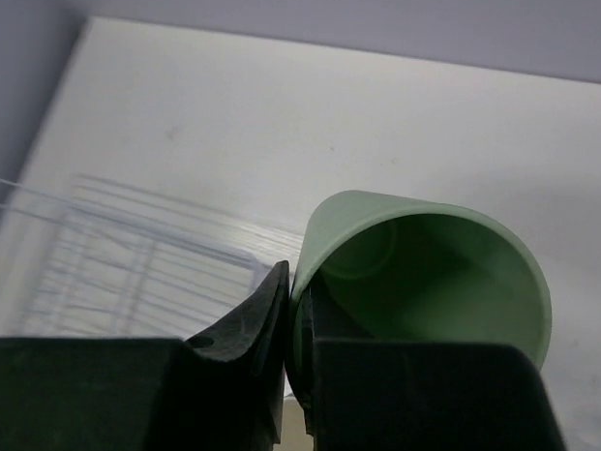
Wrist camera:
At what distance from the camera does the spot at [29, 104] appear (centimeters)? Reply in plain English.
The estimated depth of the spot at [29, 104] from the camera is 61.7cm.

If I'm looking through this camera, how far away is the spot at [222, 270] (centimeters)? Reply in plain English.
The distance from the camera to the spot at [222, 270] is 48.7cm.

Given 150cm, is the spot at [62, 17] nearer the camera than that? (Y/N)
Y

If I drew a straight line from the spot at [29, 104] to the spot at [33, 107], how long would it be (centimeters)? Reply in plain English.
Measured in 3D, the distance from the spot at [29, 104] to the spot at [33, 107] is 0.8cm.

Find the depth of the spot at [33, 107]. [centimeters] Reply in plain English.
The spot at [33, 107] appears at a camera distance of 61.9cm.

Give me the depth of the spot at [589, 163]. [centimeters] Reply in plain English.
The picture puts the spot at [589, 163] at a depth of 40.7cm.

